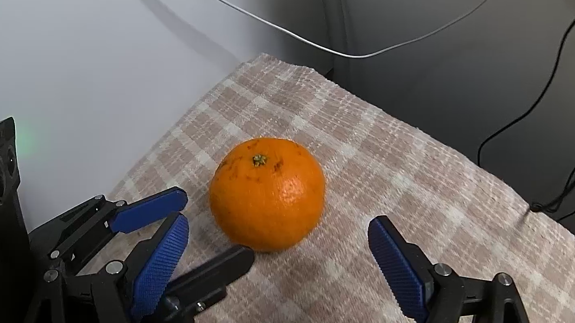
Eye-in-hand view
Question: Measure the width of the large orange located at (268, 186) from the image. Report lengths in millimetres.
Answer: 68

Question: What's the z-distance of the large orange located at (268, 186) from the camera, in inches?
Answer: 5.1

